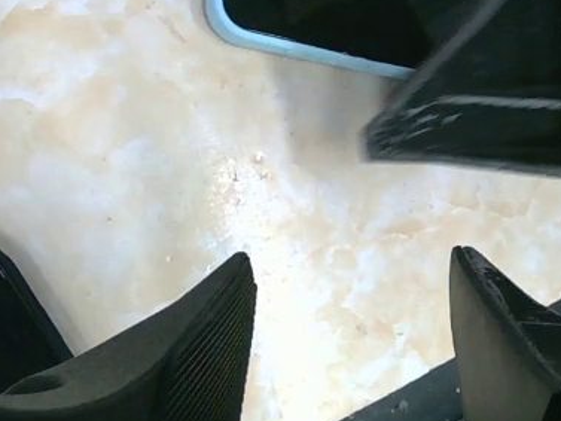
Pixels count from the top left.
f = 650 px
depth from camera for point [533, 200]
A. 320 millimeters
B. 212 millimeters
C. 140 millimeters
A
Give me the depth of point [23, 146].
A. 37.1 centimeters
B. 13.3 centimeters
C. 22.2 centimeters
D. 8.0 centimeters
C
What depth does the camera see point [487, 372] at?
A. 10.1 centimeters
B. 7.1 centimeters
A
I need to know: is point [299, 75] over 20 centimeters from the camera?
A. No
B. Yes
B
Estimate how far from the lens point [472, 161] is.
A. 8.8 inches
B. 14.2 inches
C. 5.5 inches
A
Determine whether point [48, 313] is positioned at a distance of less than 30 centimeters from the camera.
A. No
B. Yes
B
